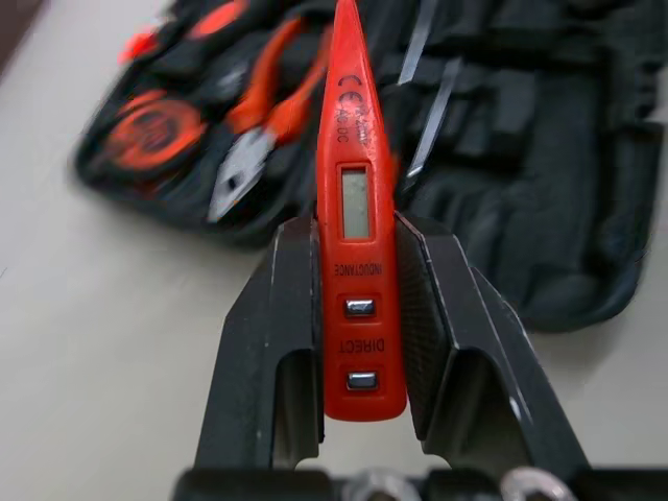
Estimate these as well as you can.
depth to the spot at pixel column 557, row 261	18.1 centimetres
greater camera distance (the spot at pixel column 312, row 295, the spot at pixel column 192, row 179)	the spot at pixel column 192, row 179
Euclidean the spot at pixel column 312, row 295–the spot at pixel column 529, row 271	14.9 centimetres
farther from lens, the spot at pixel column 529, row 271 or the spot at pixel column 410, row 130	the spot at pixel column 410, row 130
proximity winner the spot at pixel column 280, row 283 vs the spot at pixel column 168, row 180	the spot at pixel column 280, row 283
